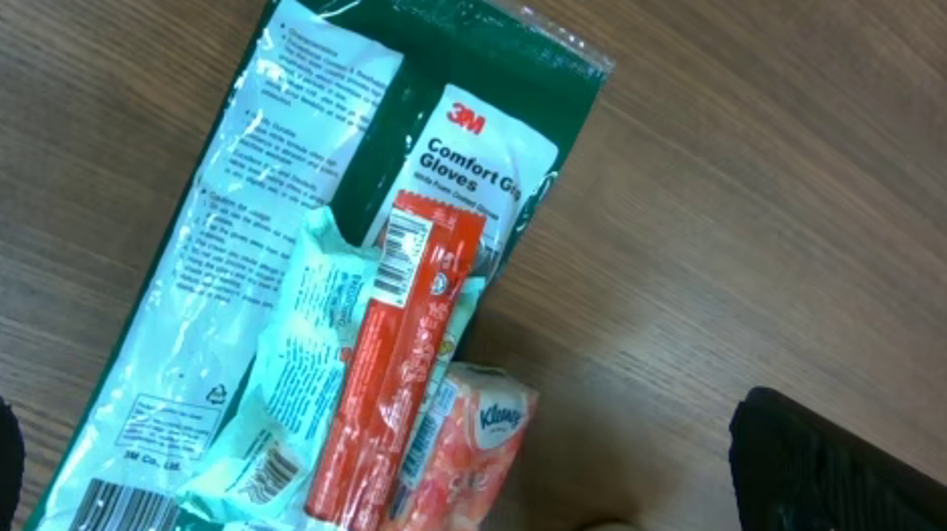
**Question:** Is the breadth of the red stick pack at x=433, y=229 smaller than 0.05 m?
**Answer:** yes

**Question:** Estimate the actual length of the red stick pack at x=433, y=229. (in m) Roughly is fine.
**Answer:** 0.12

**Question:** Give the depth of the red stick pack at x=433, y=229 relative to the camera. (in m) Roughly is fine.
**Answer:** 0.23

